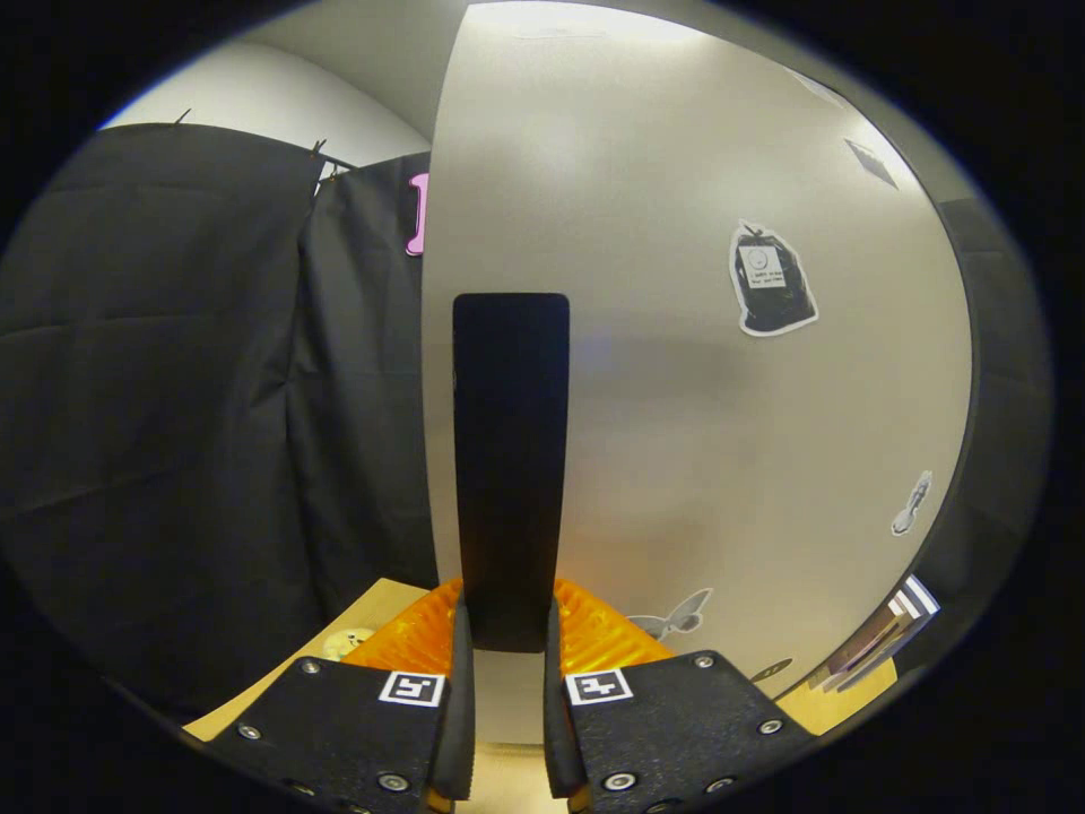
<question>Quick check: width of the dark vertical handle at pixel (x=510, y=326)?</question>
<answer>The dark vertical handle at pixel (x=510, y=326): about 3.0 cm.</answer>
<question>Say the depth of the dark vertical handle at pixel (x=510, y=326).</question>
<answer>I'd estimate 9.4 cm.</answer>
